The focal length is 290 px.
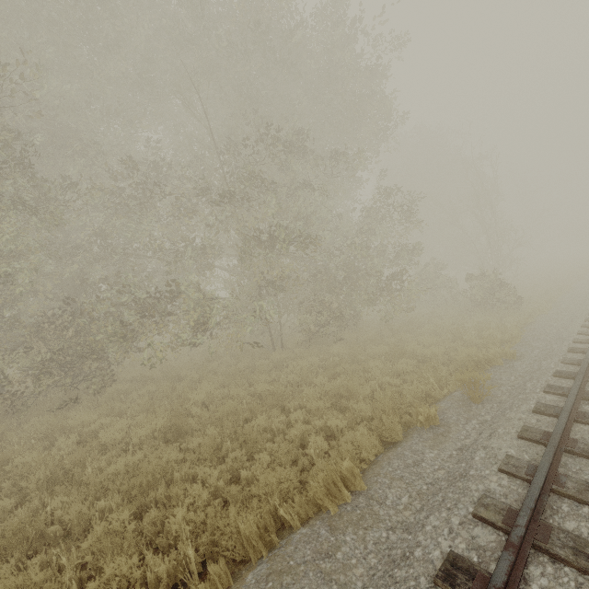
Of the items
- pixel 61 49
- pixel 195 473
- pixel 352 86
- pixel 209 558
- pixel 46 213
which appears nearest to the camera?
pixel 209 558

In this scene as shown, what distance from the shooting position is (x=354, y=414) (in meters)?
6.55

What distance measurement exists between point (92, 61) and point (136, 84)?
147 cm

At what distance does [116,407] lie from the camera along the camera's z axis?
8.66 meters

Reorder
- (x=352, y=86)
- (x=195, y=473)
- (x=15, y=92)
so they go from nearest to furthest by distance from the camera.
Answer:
(x=195, y=473)
(x=15, y=92)
(x=352, y=86)

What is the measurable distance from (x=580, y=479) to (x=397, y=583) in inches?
110

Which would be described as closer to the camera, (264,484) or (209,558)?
(209,558)

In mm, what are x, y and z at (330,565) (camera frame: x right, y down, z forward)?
(399, 2977, 3234)

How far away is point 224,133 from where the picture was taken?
13.5m

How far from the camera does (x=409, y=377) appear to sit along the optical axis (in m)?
8.45

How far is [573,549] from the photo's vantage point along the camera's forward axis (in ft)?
9.46

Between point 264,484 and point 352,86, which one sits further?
point 352,86

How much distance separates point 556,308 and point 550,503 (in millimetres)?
13536

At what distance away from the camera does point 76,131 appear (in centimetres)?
1180

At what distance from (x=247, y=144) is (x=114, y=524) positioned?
9.76m

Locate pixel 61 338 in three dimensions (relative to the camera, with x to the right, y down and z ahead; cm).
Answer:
(-767, 144, 969)

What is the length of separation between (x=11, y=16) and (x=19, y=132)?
16.8 feet

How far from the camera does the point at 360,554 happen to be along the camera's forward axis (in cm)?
331

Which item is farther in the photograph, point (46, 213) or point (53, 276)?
point (53, 276)

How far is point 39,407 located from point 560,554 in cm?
1234

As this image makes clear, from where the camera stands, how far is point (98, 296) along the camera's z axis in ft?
31.8

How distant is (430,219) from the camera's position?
1145 inches

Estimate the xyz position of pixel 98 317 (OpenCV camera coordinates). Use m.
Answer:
(-6.71, 0.80, 10.10)
